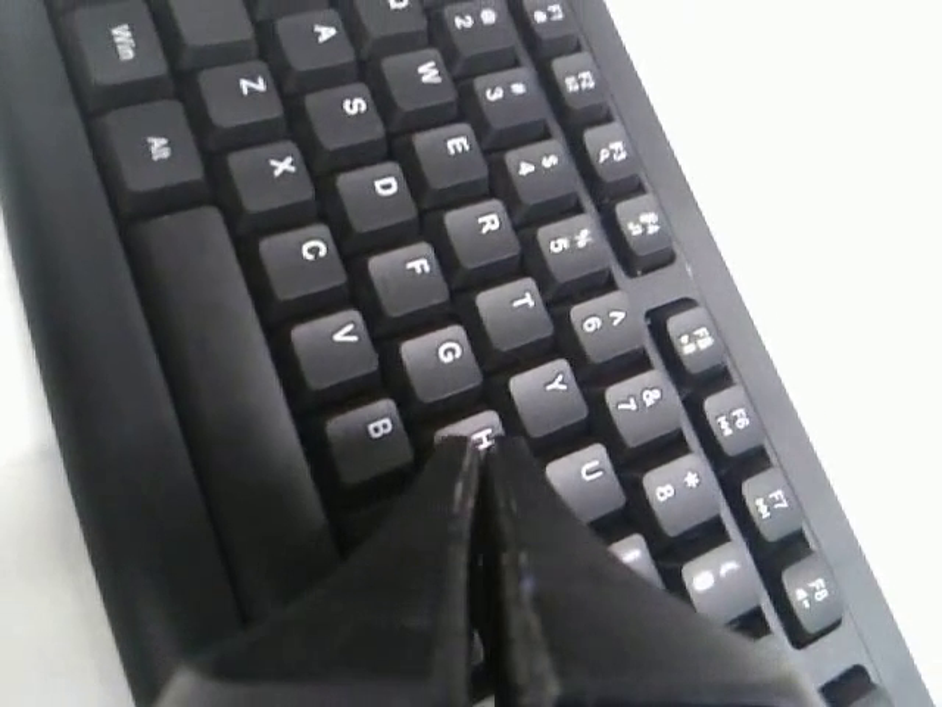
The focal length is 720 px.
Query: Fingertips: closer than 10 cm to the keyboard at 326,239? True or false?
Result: True.
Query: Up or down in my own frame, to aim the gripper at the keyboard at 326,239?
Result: Up.
